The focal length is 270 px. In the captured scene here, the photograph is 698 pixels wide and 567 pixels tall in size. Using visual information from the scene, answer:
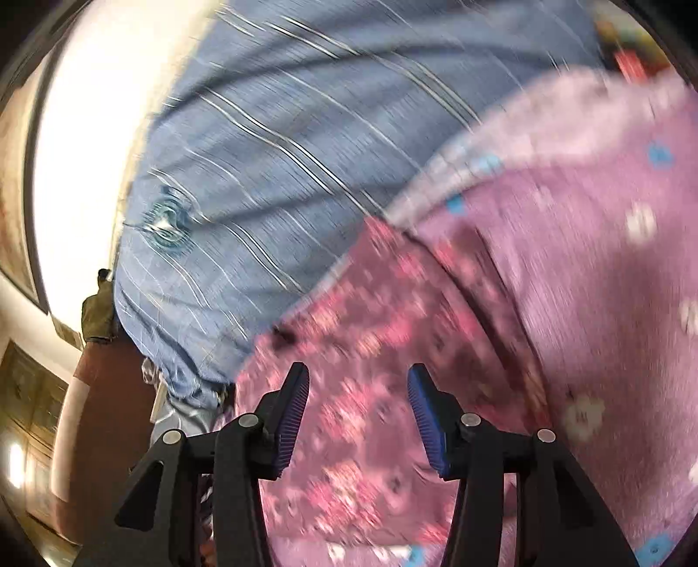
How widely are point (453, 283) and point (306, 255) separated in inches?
8.99

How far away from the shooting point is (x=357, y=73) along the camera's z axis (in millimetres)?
211

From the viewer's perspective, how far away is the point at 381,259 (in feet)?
0.755

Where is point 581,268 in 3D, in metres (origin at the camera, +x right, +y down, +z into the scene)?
(0.133, -0.017, 0.113)

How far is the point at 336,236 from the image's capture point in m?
0.329

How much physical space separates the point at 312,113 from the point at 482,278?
0.809 feet

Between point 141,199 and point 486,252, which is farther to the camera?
point 141,199

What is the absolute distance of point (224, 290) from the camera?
419mm

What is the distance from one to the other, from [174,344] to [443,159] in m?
0.655

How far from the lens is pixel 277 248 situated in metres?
0.355

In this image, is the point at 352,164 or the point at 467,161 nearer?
the point at 467,161

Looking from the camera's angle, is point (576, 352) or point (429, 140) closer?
point (576, 352)

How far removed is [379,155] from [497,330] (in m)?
0.217

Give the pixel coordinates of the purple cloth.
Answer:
[589,262]

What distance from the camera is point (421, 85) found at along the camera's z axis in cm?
20.5

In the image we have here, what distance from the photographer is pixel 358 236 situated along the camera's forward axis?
1.064 feet

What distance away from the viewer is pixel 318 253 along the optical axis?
1.135 feet

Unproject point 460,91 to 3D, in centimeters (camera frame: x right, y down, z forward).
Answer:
(11.1, -21.2, 19.8)
